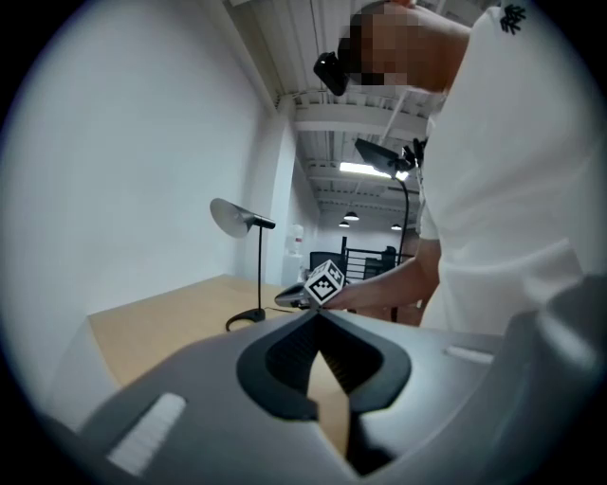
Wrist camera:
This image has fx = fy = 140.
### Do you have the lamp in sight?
yes

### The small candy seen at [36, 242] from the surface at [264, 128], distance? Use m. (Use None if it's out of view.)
None

